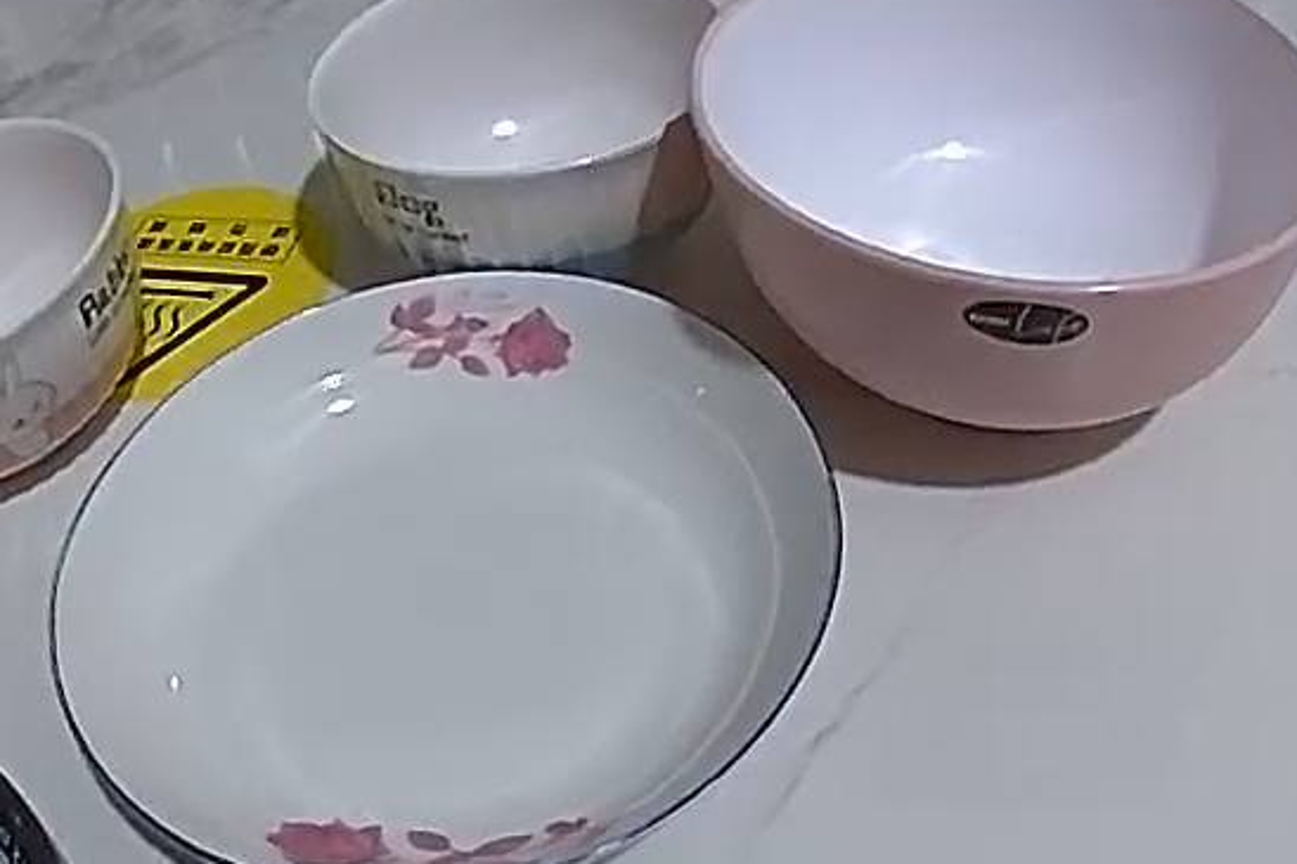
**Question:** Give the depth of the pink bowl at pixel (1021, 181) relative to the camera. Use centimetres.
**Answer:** Somewhere near 37.8 centimetres.

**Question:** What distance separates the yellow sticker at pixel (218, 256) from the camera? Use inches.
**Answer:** The yellow sticker at pixel (218, 256) sits about 17.1 inches away.

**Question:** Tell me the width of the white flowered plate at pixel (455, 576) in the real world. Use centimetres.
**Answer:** It's about 16.9 centimetres across.

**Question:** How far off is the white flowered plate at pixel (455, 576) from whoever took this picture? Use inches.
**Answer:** Close to 13.4 inches.

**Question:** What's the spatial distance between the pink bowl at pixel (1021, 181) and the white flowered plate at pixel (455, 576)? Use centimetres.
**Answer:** They're about 19.0 centimetres apart.

